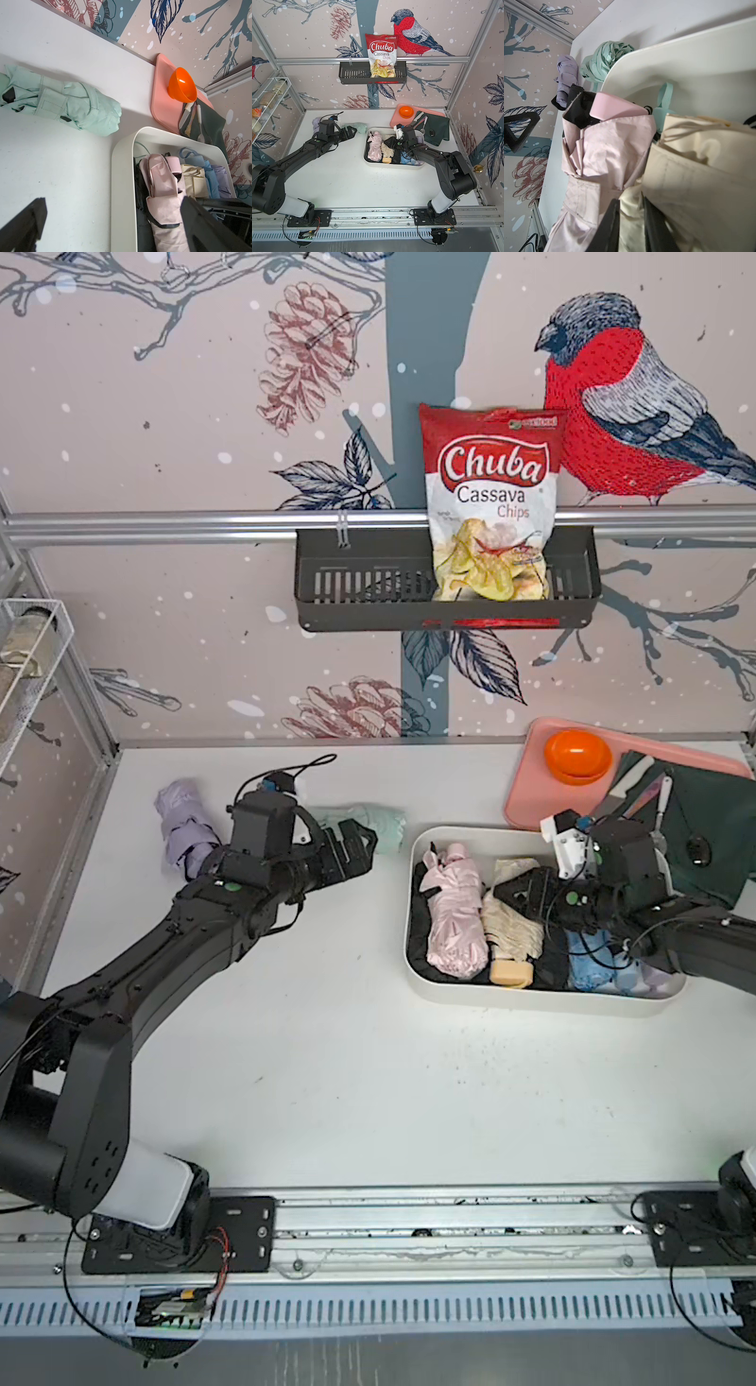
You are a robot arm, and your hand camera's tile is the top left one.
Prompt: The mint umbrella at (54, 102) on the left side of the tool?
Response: Yes.

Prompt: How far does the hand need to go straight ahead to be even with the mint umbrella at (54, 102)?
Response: Roughly 11.8 cm.

